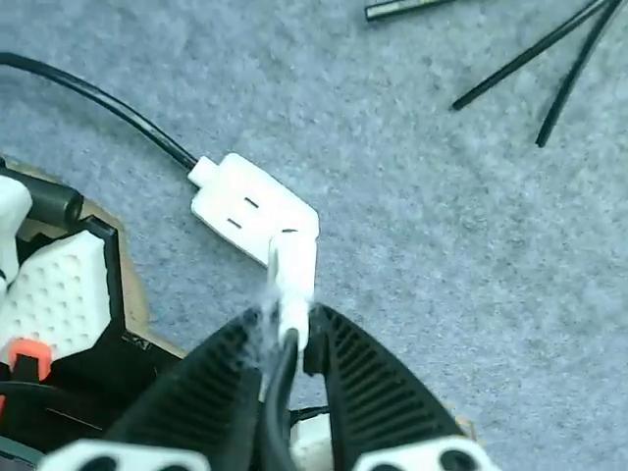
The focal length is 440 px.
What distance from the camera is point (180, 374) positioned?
9.2cm

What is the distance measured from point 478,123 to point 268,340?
12.5cm

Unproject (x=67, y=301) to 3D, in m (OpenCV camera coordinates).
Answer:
(-0.115, 0.029, 0.199)

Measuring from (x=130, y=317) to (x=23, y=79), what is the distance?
0.383 ft

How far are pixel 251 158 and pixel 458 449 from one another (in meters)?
0.142

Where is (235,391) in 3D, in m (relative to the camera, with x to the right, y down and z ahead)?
(-0.019, 0.032, 0.092)

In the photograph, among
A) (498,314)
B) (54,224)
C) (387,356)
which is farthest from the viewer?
(498,314)

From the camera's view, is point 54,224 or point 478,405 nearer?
point 54,224

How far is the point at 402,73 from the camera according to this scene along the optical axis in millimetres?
171

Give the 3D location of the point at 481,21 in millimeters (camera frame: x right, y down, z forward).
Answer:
(57, -79, 163)

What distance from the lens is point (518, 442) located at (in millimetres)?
262

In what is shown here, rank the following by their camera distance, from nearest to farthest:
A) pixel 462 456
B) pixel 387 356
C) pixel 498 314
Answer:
pixel 462 456
pixel 387 356
pixel 498 314

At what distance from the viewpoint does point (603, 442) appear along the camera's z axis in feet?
0.859

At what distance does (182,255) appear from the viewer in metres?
0.208

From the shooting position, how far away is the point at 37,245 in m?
0.200

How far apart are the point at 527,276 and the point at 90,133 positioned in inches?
8.06

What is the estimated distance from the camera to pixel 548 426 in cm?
25.6

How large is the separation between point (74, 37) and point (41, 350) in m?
0.137

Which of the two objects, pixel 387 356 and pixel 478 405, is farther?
pixel 478 405

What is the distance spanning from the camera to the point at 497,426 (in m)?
0.256

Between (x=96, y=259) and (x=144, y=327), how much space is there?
47mm

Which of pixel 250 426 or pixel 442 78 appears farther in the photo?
pixel 442 78

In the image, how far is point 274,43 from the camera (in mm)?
168
